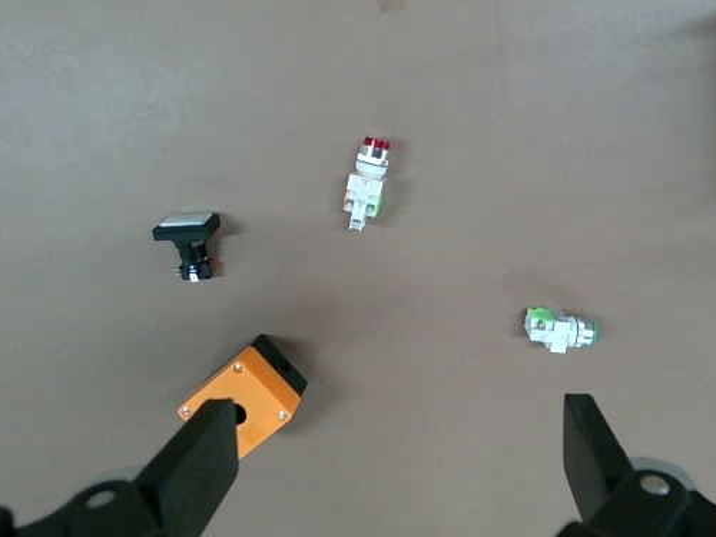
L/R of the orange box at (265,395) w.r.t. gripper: left
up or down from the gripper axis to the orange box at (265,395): down
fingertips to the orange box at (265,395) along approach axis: 31 cm
